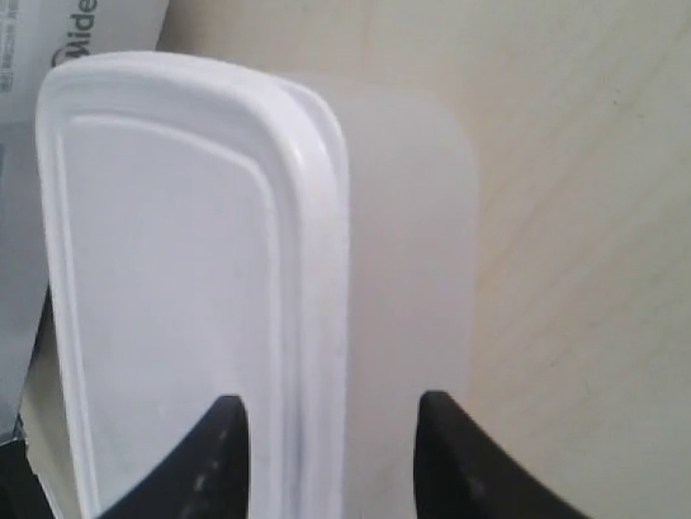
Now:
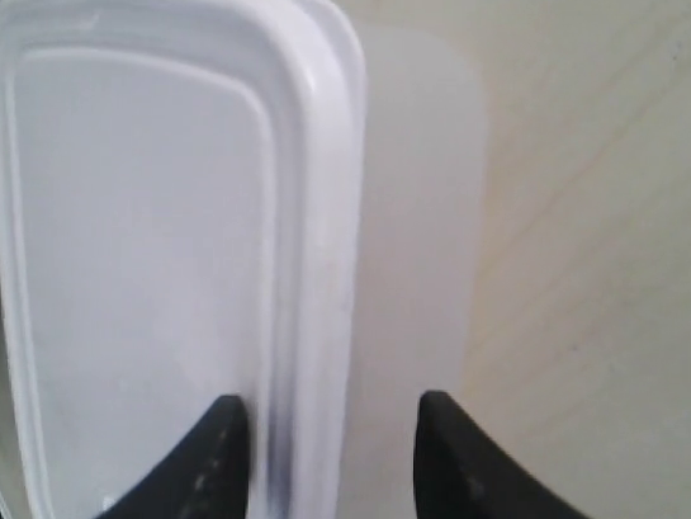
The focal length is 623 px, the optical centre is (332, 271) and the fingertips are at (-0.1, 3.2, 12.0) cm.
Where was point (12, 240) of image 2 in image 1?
[64, 277]
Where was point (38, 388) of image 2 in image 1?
[89, 411]
